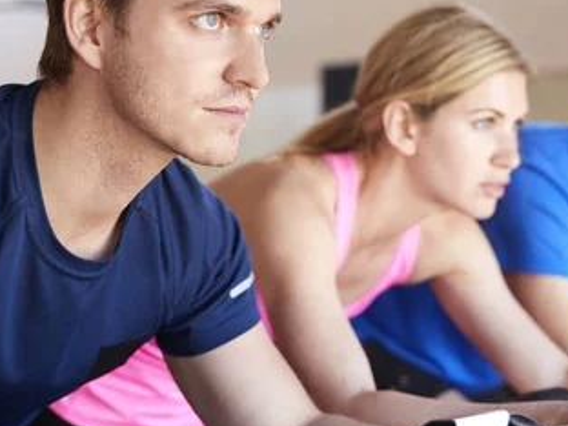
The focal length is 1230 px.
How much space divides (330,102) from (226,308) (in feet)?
16.1

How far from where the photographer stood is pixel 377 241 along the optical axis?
2046 millimetres

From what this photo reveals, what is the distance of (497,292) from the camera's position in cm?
212

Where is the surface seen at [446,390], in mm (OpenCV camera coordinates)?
(311, 339, 2342)

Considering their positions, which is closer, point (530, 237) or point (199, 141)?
point (199, 141)

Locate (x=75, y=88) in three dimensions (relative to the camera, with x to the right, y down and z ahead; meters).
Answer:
(-0.22, -0.13, 1.31)

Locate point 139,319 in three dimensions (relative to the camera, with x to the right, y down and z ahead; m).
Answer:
(-0.16, 0.12, 1.38)

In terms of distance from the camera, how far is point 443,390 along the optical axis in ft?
7.67

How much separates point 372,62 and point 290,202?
0.39 metres

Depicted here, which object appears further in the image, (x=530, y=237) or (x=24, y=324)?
(x=530, y=237)

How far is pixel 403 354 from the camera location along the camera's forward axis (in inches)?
92.3

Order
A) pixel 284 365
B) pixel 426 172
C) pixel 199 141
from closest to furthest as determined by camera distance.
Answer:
pixel 199 141 < pixel 284 365 < pixel 426 172

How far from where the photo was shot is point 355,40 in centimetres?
627

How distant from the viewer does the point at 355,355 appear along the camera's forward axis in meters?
1.72

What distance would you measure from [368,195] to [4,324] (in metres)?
0.87

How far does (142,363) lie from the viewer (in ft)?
6.10

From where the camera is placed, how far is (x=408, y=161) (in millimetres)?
2002

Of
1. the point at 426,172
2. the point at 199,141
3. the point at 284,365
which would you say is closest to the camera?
the point at 199,141

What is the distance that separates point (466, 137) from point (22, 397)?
0.89 m

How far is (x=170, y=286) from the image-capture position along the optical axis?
1.40 meters

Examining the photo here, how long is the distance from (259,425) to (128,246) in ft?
0.88

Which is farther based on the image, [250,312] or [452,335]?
[452,335]

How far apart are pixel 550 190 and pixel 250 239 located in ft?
2.50
